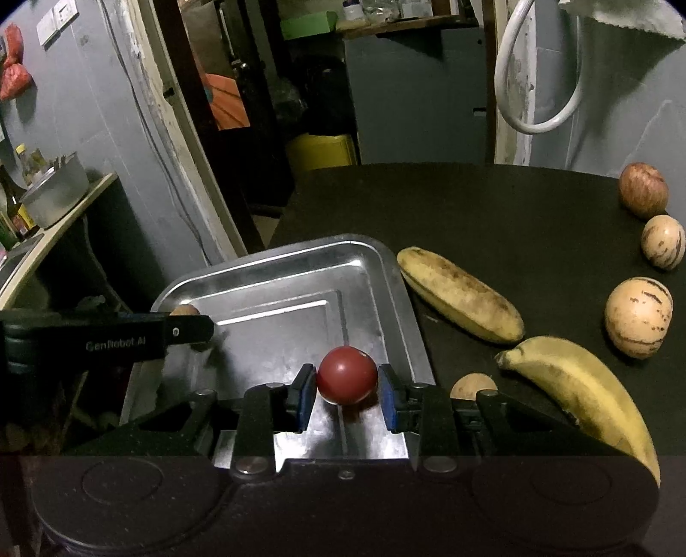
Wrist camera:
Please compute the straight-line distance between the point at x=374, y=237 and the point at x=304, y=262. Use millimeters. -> Close to 65mm.
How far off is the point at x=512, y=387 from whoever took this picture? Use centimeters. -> About 17cm.
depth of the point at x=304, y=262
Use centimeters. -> 25cm.
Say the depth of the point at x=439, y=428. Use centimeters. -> The point at x=439, y=428 sits about 7cm away.
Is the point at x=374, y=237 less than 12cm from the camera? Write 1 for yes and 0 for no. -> 0
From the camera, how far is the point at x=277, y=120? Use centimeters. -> I'd estimate 131cm.
